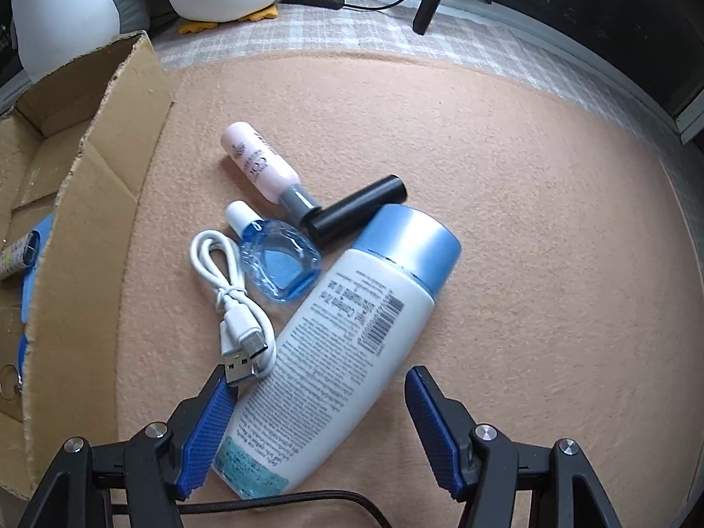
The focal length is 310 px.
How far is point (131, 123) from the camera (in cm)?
12.6
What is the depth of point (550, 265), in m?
0.148
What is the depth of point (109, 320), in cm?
12.5
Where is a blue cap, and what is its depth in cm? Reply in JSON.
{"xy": [402, 236], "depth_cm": 11.6}
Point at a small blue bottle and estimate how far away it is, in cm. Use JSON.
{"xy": [281, 261], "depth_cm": 13.6}
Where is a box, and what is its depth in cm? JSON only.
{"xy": [97, 165], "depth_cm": 10.3}
